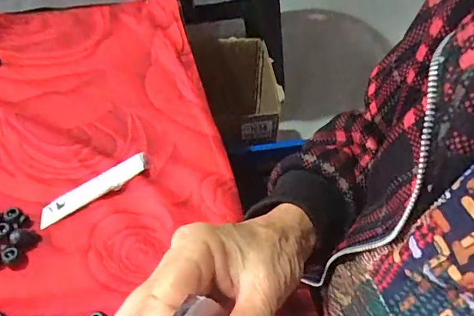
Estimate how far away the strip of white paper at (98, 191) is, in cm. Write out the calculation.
Endpoints: (40, 219), (147, 161)
Physical size ≈ 10.7 cm
Size in pixels = √((147 - 40)² + (219 - 161)²) = 122 px
Focal length ≈ 420 px
Distance = focal length × physical size / size in pixels = 420 × 10.7 / 122 = 36.8 cm
